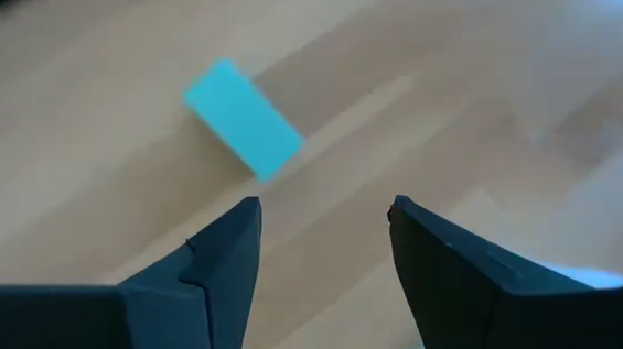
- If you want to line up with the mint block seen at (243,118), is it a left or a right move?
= left
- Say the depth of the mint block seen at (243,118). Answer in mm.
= 188
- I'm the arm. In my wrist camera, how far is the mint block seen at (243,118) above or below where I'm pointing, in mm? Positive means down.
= -9
